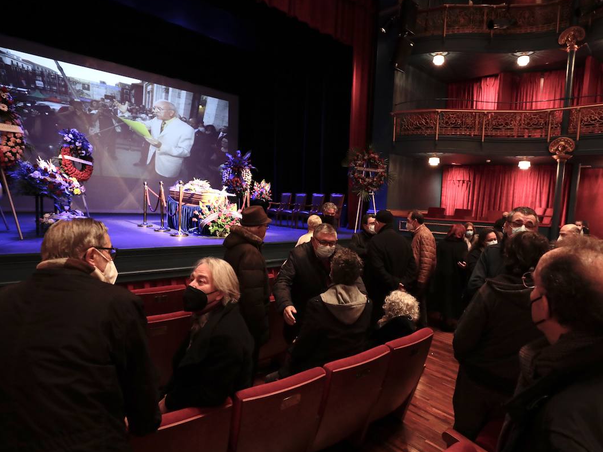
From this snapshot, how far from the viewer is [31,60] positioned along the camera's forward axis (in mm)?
8564

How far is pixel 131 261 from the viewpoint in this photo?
179 inches

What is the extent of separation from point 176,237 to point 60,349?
5.26 metres

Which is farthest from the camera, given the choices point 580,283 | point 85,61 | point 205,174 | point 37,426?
point 205,174

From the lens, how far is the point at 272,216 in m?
12.4

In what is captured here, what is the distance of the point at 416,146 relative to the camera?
32.3 feet

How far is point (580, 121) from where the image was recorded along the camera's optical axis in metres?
8.20

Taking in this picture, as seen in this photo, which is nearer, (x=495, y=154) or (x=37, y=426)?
(x=37, y=426)

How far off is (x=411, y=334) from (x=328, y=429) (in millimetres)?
767

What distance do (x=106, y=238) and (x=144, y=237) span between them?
477 centimetres

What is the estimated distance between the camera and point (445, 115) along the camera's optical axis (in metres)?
9.74

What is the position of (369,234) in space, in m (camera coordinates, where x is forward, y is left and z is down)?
(4.21, -0.78, 0.10)

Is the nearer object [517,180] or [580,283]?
[580,283]

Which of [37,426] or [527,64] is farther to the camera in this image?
[527,64]

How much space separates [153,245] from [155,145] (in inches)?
239

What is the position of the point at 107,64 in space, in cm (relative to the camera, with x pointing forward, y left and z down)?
(958, 457, -384)

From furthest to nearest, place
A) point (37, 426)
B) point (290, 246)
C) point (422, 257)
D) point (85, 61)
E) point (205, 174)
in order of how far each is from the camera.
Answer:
point (205, 174), point (85, 61), point (290, 246), point (422, 257), point (37, 426)

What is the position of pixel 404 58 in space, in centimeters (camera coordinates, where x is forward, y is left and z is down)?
(918, -256, -414)

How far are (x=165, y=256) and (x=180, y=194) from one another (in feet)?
7.86

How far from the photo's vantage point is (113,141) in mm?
9636

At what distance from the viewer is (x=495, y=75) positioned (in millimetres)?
11431

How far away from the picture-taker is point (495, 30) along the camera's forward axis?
9502 mm

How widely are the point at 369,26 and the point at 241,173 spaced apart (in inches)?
204
